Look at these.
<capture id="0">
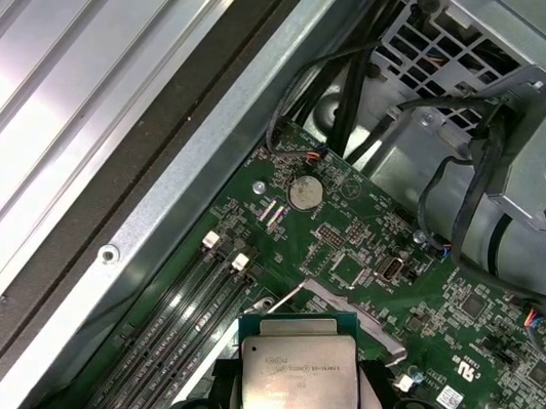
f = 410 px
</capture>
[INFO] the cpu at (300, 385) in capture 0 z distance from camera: 0.147 metres
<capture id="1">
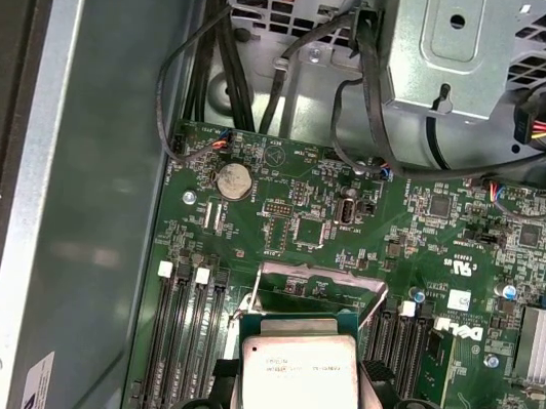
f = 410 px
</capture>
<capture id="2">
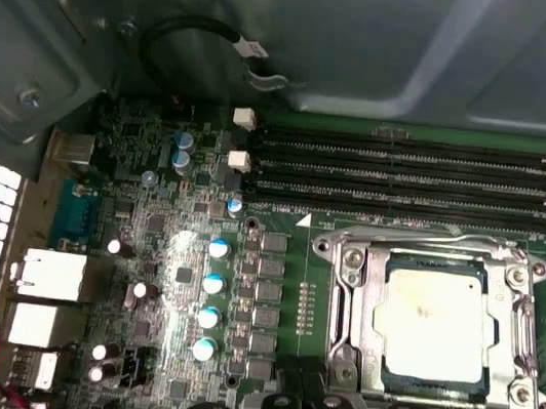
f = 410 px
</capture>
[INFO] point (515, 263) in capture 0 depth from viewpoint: 0.259 metres
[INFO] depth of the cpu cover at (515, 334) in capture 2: 0.164 metres
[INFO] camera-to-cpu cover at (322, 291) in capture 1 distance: 0.239 metres
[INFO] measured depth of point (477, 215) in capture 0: 0.257 metres
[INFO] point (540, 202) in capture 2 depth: 0.182 metres
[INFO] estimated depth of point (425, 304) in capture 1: 0.236 metres
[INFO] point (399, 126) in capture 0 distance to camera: 0.261 metres
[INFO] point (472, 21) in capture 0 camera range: 0.170 metres
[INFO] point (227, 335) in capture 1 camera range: 0.235 metres
